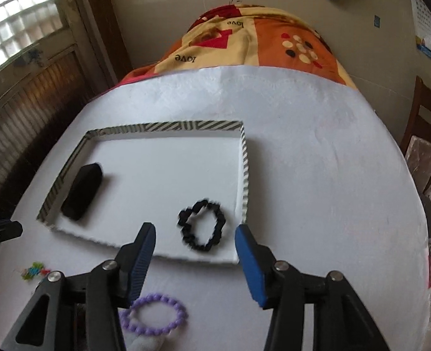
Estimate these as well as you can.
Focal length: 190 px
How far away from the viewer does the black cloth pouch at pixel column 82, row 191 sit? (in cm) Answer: 25.5
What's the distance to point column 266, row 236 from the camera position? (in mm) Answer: 229
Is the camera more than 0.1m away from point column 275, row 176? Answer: Yep.
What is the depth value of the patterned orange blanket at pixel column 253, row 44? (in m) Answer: 0.420
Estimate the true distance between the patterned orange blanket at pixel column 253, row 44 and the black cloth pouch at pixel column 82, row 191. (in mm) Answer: 513
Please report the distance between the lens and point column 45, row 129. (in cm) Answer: 42.2
